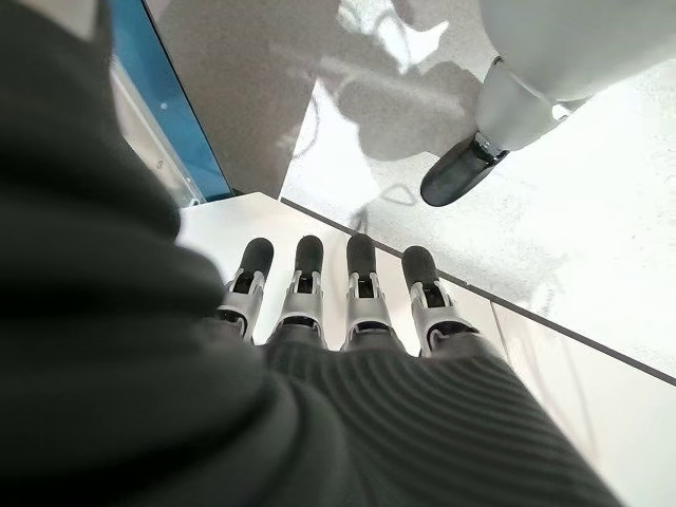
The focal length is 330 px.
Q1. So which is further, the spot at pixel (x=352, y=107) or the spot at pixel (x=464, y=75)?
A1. the spot at pixel (x=352, y=107)

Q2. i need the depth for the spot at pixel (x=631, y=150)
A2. 43.5 centimeters

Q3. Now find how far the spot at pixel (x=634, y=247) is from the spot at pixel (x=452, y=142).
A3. 27.6 centimeters

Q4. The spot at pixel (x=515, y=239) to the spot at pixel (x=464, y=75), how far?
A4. 25.1 centimeters

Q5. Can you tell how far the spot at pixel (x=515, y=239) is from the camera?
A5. 50.9 centimeters

